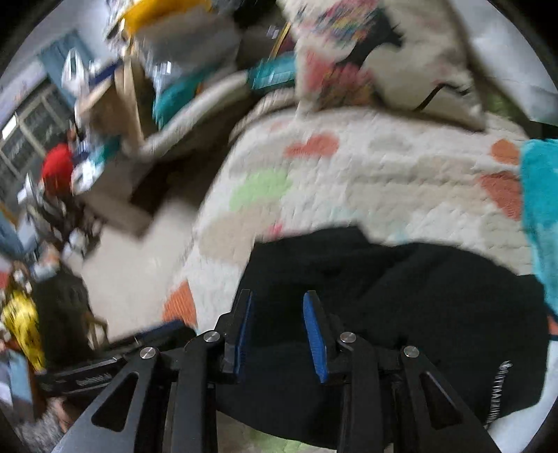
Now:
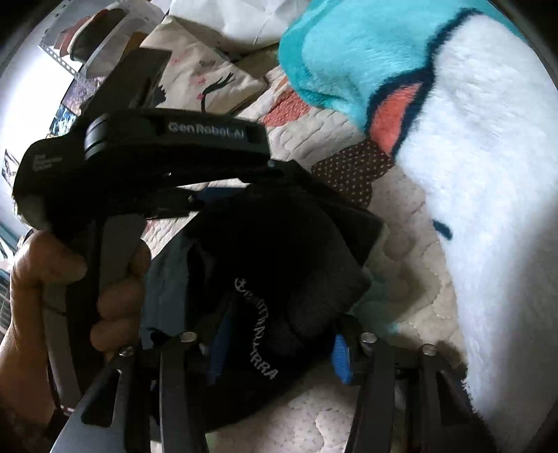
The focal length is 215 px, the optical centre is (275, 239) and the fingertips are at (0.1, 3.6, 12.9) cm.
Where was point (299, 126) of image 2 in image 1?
[505, 226]
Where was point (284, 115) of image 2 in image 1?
[499, 198]
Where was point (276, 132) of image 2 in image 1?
[490, 209]
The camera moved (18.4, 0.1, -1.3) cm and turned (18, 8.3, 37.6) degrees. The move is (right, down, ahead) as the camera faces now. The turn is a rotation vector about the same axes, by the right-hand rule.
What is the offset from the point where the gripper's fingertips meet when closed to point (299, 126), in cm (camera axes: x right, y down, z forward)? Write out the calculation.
In image 1: (505, 226)
Lens distortion: too large to triangulate
Depth by eye ~ 22.3 cm
Right of the camera ~ 2.7 cm
Down from the camera ~ -13.1 cm
From the fingertips = (right, down, depth) - fingertips = (2.7, -13.1, 22.3) - (0.1, 3.6, 12.9) = (2.6, -16.7, 9.4) cm
Between the fingers? no
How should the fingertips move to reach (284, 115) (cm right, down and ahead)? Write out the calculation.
In image 1: (499, 198)
Lens distortion: too large to triangulate
Depth by eye ~ 25.1 cm
Right of the camera ~ 1.1 cm
Down from the camera ~ -16.5 cm
From the fingertips = (right, down, depth) - fingertips = (1.1, -16.5, 25.1) - (0.1, 3.6, 12.9) = (1.0, -20.1, 12.2) cm
Between the fingers? no
